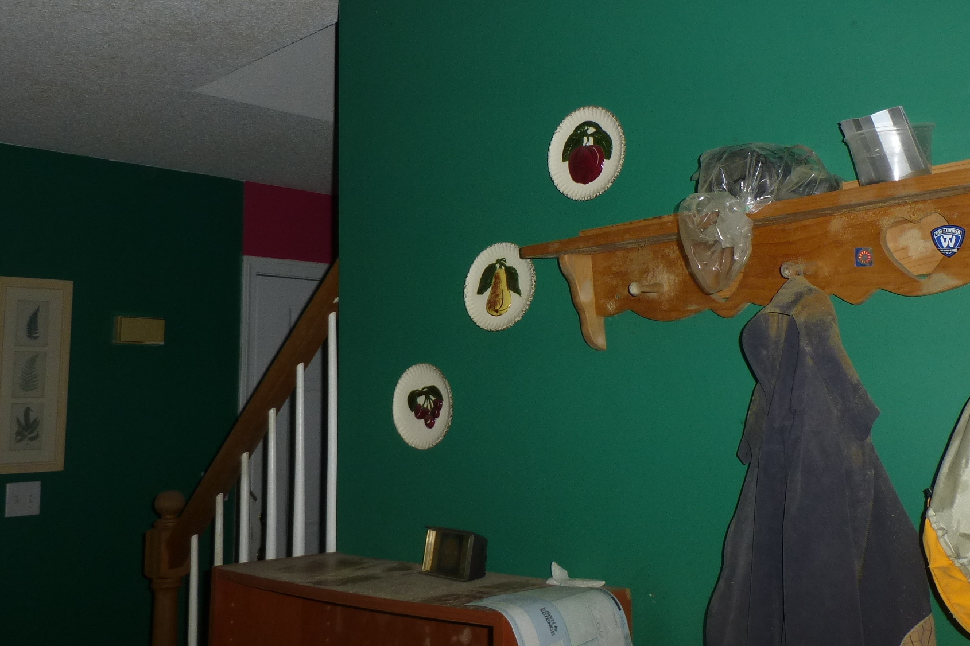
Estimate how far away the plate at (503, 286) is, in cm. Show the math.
Edges: (498, 242), (498, 330)
Physical size ≈ 16.7 cm
Size in the image = 330 − 242 = 88 px
Focal length ≈ 1020 px
Depth = focal length × physical size / size in the image = 1020 × 16.7 / 88 = 193.6 cm
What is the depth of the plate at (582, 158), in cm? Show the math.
Edges: (586, 105), (586, 199)
Physical size ≈ 16.8 cm
Size in the image = 199 − 105 = 94 px
Depth = focal length × physical size / size in the image = 1020 × 16.8 / 94 = 182.3 cm
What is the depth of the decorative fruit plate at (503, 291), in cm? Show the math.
Edges: (499, 242), (499, 330)
Physical size ≈ 16.7 cm
Size in the image = 330 − 242 = 88 px
Depth = focal length × physical size / size in the image = 1020 × 16.7 / 88 = 193.6 cm
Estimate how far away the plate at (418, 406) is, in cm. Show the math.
Edges: (422, 363), (422, 449)
Physical size ≈ 17.4 cm
Size in the image = 449 − 363 = 86 px
Depth = focal length × physical size / size in the image = 1020 × 17.4 / 86 = 206.4 cm
